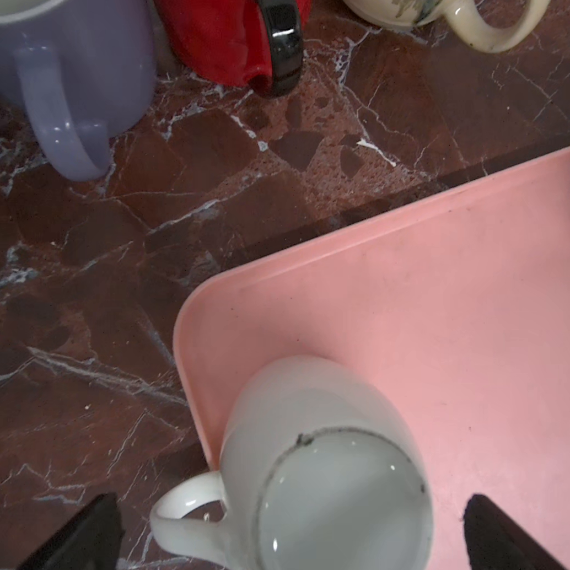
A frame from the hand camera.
Is a white mug visible? Answer yes or no.
yes

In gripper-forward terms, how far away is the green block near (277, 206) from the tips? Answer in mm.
not visible

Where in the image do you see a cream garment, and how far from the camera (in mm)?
cream garment not found

